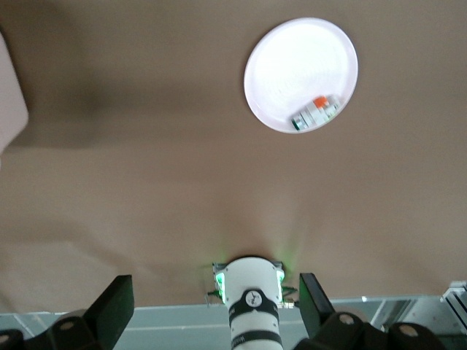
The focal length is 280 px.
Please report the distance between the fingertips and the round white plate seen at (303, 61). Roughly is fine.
0.41m
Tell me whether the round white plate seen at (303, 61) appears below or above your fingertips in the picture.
above
